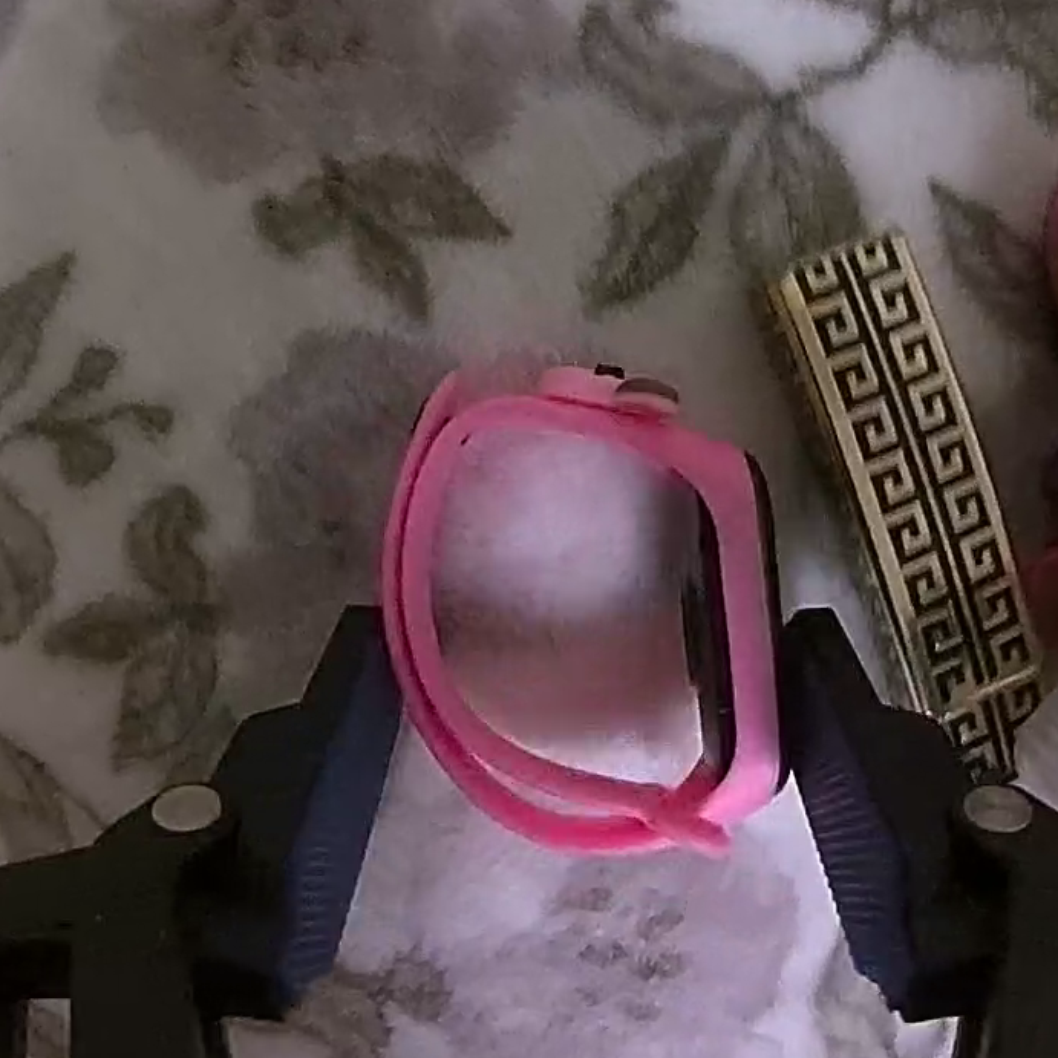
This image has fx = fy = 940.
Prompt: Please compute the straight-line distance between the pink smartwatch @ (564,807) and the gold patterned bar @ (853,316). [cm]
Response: 7.8

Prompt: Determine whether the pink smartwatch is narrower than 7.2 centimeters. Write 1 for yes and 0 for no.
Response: 1

